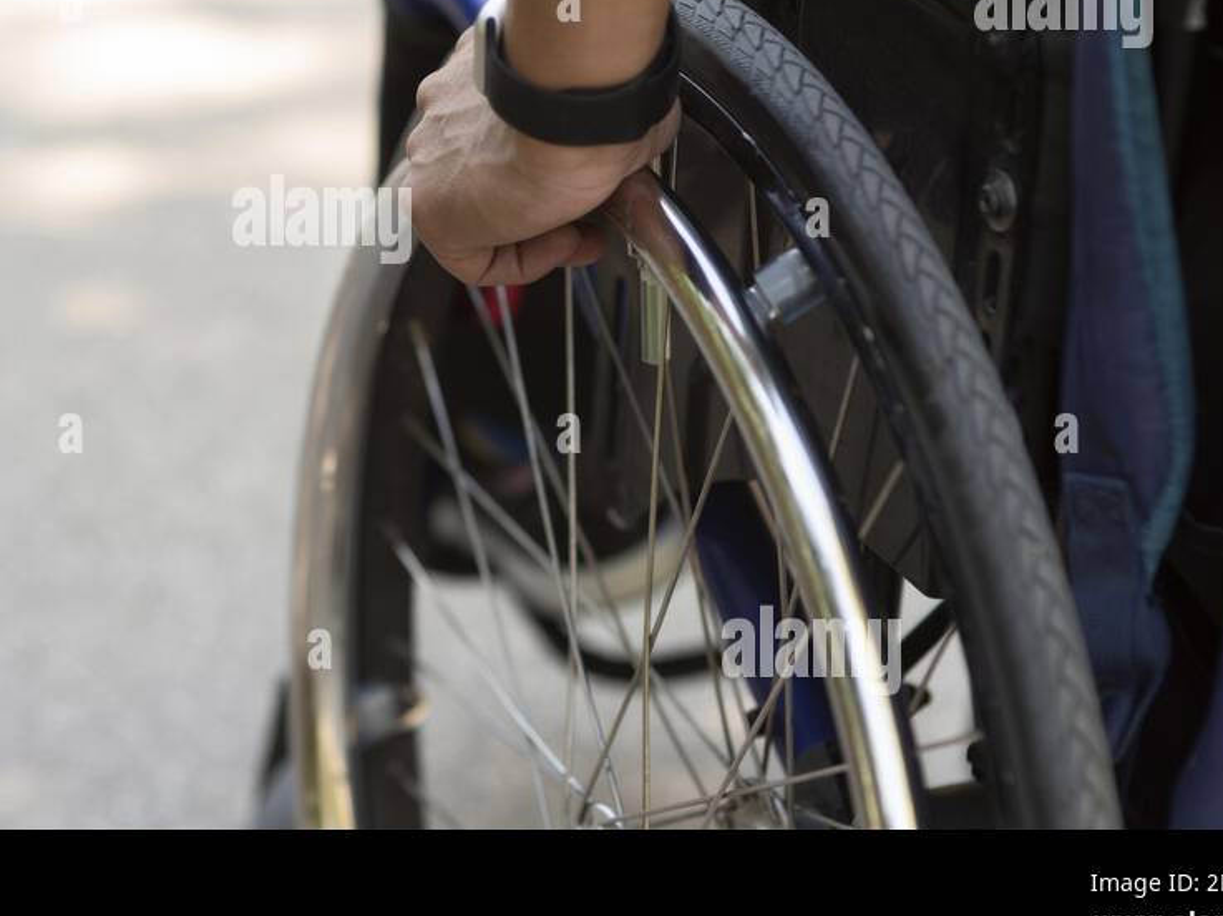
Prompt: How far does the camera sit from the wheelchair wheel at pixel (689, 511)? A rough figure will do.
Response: 127 centimetres.

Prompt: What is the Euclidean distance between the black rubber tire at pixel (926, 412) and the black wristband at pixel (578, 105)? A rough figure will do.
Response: 16 centimetres.

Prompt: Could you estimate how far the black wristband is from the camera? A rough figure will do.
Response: 112 centimetres.

